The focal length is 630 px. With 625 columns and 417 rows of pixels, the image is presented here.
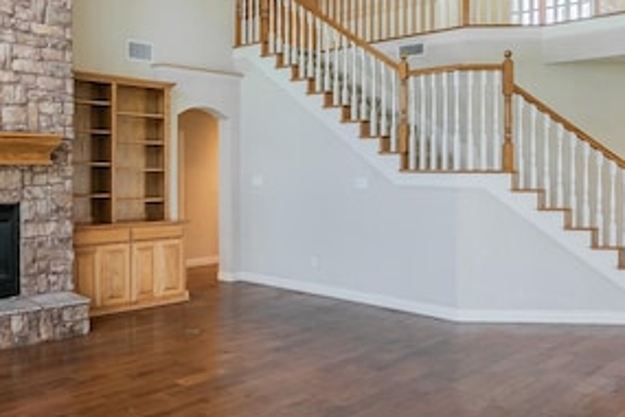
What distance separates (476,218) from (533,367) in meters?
1.73

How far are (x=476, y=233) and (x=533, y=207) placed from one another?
545 millimetres

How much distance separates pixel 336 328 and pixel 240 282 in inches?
94.1

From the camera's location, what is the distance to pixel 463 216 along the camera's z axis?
630 cm

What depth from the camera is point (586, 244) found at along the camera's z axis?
622cm

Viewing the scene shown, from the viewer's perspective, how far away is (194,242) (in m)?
9.38

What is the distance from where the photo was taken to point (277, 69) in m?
7.65

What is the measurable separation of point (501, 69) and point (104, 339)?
4405mm

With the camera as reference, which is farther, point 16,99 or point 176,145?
point 176,145

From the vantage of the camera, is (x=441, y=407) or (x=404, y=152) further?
(x=404, y=152)

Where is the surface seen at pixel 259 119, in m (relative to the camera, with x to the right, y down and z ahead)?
(-0.69, -1.11, 7.83)

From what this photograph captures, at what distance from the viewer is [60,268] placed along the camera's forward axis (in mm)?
5494

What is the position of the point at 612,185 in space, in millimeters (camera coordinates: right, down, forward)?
(2658, -230, 6306)

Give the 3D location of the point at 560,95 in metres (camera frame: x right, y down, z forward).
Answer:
(2.98, -1.43, 8.43)

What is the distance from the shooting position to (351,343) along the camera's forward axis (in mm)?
5338

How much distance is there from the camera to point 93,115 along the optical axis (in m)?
6.47

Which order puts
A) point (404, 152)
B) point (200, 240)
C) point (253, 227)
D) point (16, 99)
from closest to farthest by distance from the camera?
point (16, 99) → point (404, 152) → point (253, 227) → point (200, 240)

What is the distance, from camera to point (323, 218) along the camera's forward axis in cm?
726

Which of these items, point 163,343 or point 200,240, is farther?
point 200,240

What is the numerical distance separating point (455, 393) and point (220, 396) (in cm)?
149

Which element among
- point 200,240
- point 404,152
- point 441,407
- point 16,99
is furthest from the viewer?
point 200,240

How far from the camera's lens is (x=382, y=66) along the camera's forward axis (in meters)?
7.06

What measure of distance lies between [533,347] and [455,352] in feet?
2.20
